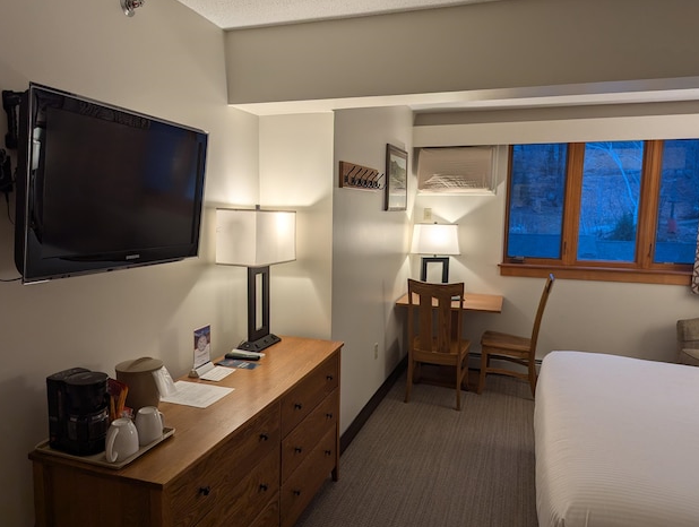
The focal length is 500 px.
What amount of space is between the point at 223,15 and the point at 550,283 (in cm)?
298

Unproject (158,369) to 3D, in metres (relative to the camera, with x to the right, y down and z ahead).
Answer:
(-0.68, 0.38, 1.78)

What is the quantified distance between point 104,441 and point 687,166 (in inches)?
182

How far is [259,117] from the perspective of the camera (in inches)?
111

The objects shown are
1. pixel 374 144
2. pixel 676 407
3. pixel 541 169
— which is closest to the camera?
pixel 676 407

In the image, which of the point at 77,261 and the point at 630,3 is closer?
the point at 77,261

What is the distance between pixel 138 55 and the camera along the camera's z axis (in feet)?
6.37

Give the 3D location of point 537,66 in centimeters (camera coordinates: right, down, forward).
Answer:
(80, -83, 209)

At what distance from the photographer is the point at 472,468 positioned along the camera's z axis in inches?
118

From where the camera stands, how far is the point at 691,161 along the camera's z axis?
13.6 ft

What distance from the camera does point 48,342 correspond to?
64.3 inches

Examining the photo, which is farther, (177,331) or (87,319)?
(177,331)

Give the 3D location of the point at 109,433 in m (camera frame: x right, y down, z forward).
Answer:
(-0.71, 0.50, 1.47)

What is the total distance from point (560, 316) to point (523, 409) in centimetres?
107

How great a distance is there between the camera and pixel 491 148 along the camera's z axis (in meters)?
4.51

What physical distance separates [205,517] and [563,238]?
3918mm

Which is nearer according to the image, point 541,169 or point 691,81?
point 691,81

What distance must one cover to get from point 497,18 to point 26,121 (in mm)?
1820

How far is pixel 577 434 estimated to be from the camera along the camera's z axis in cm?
208

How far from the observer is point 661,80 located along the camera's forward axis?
1.99 m

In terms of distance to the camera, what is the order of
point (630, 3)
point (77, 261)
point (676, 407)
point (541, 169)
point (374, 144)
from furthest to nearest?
1. point (541, 169)
2. point (374, 144)
3. point (676, 407)
4. point (630, 3)
5. point (77, 261)

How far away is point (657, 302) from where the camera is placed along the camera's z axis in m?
4.23

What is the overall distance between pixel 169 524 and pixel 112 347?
74 cm
